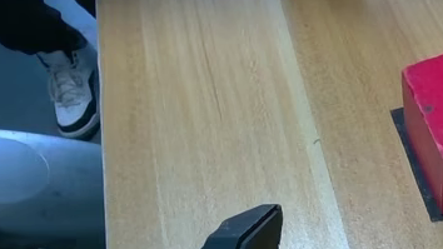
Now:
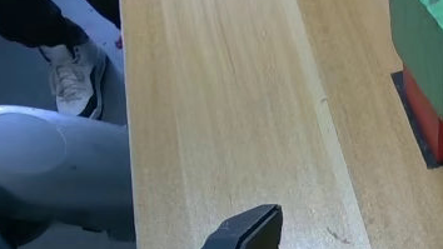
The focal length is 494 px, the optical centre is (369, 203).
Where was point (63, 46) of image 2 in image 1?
[60, 52]
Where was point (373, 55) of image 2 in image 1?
[371, 89]
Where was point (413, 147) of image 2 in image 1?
[415, 196]
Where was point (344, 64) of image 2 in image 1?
[339, 99]
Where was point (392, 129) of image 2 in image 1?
[392, 175]
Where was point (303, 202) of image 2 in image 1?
out of view
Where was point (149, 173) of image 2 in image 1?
[124, 224]
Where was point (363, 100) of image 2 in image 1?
[360, 141]
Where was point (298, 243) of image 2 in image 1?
out of view
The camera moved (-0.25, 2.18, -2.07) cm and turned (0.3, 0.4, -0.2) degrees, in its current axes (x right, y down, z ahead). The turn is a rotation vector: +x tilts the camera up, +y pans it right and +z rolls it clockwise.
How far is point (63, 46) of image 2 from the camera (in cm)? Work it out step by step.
Match in image 1: (60, 52)
Lens distortion: small
With the camera's turn undone = (60, 52) rotated by (-0.3, -0.4, 0.2) degrees = (56, 53)
Shift in x = 56 - 63 = -7 px, too small to triangulate
Estimated depth: about 119.9 cm
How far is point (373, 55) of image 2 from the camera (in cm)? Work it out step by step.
Match in image 1: (371, 89)
Lens distortion: small
With the camera's turn undone = (371, 89) rotated by (-0.3, -0.4, 0.2) degrees = (368, 92)
Shift in y = 92 - 55 = 37 px
Pixels from centre = 92 - 203 = -111 px
Depth = (focal length * move down - pixels from centre * move ahead) / shift = (494 * 2.18 - (-111) * (-2.07)) / 37 = (1076.92 - 229.77) / 37 = 847.15 / 37 = 22.9 cm
